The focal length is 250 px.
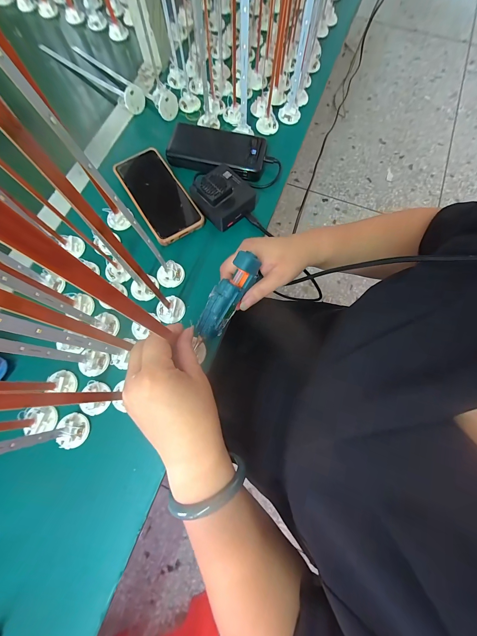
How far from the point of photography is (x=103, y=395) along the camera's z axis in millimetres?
254

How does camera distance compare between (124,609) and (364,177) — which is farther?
(364,177)

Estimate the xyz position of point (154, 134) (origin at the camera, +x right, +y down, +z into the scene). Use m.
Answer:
(-0.145, -0.318, 0.436)

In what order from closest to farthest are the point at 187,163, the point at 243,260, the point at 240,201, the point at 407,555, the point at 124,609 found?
the point at 407,555, the point at 243,260, the point at 240,201, the point at 187,163, the point at 124,609

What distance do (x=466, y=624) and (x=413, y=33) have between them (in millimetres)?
2648

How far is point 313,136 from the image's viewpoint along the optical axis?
1394 millimetres

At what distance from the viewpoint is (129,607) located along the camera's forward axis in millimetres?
838

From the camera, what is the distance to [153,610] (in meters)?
0.844

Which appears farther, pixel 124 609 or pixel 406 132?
pixel 406 132

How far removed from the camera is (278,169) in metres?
0.411

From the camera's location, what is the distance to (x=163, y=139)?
0.433 metres

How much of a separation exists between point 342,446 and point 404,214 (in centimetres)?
32.9

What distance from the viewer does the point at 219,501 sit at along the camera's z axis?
0.681 feet

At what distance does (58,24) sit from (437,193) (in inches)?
61.87

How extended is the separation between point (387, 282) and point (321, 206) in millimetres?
1184

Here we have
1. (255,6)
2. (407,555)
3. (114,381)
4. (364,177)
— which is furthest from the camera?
(364,177)

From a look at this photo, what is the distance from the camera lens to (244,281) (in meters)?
0.297

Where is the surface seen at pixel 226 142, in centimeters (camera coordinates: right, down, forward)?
(-2.1, -28.7, 41.4)

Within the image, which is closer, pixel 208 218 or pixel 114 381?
pixel 114 381

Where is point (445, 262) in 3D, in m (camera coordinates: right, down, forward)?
(0.168, -0.045, 0.205)

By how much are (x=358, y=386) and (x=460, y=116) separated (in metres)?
2.015

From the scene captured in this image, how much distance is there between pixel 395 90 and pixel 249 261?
6.367ft

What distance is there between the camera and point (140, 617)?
2.743 feet
